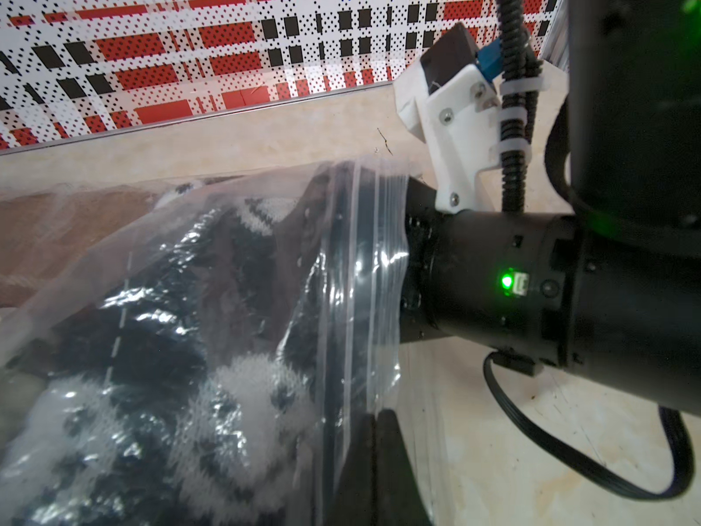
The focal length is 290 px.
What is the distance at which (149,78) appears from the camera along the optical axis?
41.6cm

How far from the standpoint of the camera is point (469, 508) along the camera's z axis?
0.16m

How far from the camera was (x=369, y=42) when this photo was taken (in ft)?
1.53

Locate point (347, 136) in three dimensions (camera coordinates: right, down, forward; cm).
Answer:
(-0.2, -15.5, 38.4)

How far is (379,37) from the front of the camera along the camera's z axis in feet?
1.52

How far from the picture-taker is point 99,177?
0.35 meters

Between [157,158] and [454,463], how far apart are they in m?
0.42

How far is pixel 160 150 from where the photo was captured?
380 millimetres

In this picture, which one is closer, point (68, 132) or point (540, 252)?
point (540, 252)

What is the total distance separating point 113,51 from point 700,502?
662mm

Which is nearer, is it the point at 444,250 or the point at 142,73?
the point at 444,250

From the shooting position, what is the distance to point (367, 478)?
6.8 centimetres

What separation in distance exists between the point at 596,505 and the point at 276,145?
1.366 ft

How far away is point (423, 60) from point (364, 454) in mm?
168

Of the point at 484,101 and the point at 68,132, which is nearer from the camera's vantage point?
the point at 484,101

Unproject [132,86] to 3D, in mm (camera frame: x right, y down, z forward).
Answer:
(-290, -222, 417)

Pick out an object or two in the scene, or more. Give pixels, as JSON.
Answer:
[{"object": "vacuum bag", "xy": [359, 273]}]

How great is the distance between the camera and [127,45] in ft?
1.26
